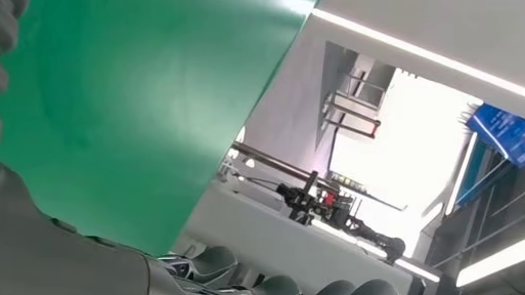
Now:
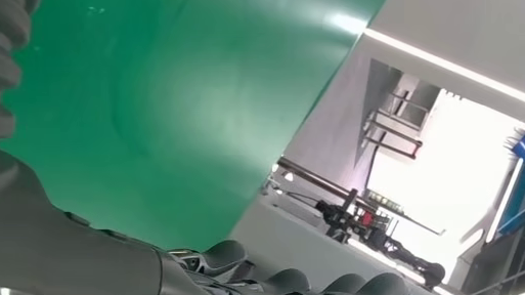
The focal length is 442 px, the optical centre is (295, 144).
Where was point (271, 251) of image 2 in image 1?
[232, 237]
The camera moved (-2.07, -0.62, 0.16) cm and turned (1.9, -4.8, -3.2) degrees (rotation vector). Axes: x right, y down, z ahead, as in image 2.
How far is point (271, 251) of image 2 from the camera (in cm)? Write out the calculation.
Match in image 1: (232, 237)
Lens distortion: small
Corrected for the turn = (232, 237) rotated by (-1.9, 4.8, 3.2) degrees = (264, 249)
Disparity in x = 264 − 271 = -7 px, too small to triangulate
Estimated depth ≈ 152.8 cm
